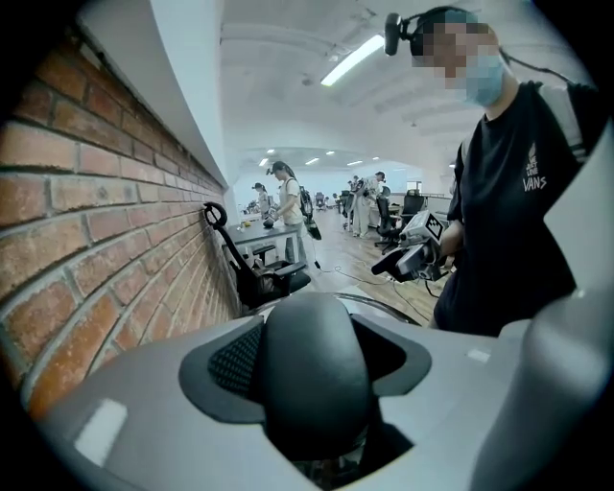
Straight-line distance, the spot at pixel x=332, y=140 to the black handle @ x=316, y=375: 3562 millimetres.
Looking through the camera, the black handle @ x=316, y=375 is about 63 millimetres away.
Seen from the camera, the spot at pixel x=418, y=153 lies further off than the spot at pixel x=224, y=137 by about 1490 millimetres.
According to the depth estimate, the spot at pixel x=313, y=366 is 68 millimetres from the camera.
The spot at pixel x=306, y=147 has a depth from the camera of 2551 millimetres.
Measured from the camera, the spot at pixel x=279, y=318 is 99 millimetres away.
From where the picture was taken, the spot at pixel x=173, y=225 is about 401 millimetres away.
